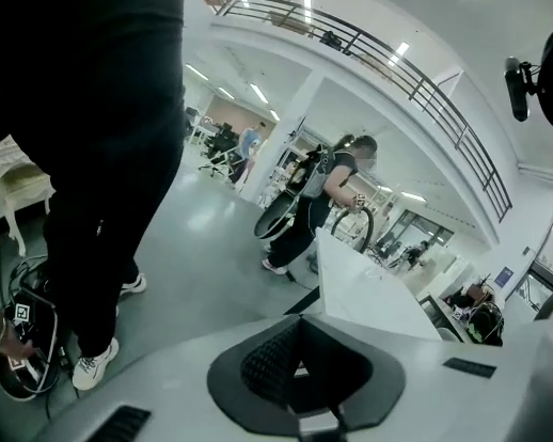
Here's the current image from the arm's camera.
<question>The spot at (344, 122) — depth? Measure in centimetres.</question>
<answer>342.4</answer>
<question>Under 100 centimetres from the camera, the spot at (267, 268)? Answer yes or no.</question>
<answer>No</answer>
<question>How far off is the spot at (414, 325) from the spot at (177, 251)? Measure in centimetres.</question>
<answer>151.2</answer>
